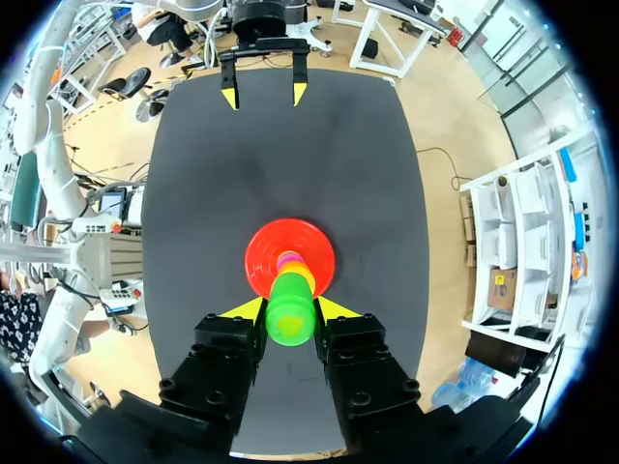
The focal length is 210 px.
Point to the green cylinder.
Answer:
[290, 310]

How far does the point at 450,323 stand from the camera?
1.08 m

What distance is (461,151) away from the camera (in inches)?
50.48

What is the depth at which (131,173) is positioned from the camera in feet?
3.78

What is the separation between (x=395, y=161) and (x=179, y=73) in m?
2.02

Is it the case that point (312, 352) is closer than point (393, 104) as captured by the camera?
Yes

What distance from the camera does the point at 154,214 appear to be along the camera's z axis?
0.39 metres

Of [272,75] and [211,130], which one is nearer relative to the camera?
[211,130]

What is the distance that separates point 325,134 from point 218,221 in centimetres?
30.5

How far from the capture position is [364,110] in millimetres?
452

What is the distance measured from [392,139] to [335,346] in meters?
0.51

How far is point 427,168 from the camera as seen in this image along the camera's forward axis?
123.0cm

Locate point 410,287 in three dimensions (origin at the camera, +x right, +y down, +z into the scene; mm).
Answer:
(258, 142, 404)

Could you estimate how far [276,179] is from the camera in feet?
1.36

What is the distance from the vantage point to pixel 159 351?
0.34 m

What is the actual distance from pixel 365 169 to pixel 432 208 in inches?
42.83

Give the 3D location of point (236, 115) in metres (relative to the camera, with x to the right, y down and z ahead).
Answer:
(-0.149, -0.268, 0.428)

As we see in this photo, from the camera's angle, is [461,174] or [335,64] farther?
[335,64]
